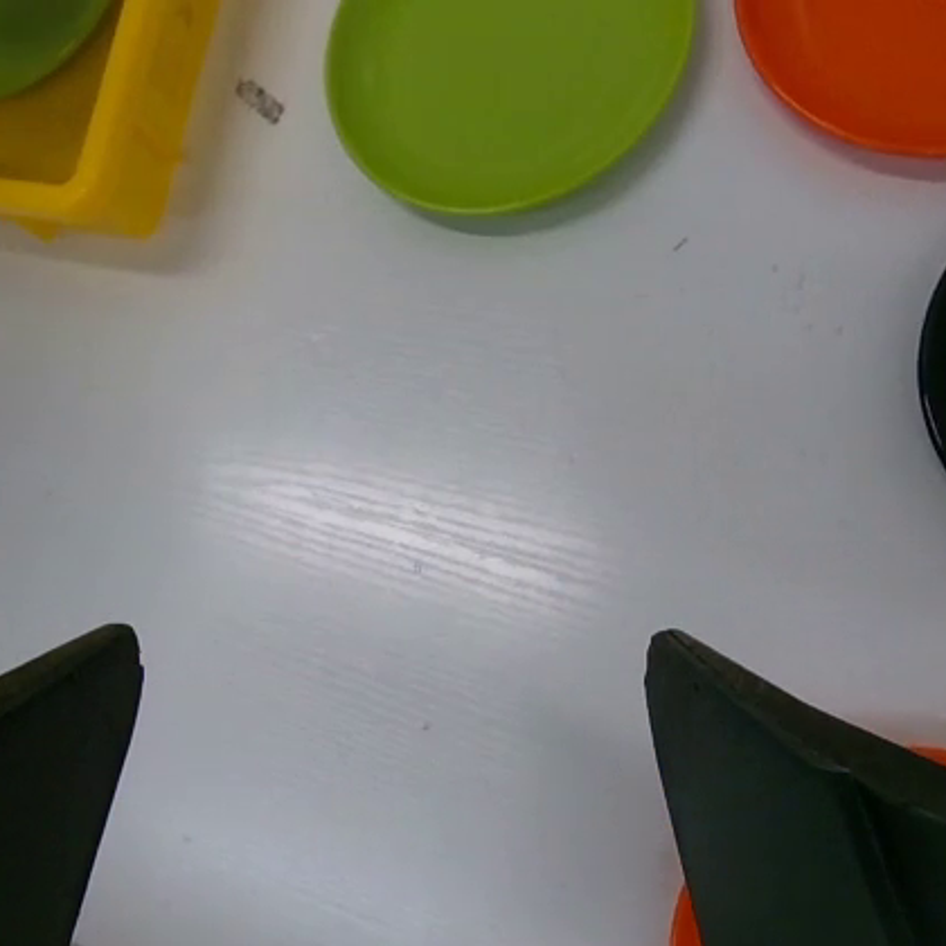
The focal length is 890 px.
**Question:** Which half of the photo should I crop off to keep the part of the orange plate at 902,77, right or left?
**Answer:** left

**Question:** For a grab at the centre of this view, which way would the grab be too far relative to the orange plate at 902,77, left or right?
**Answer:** left

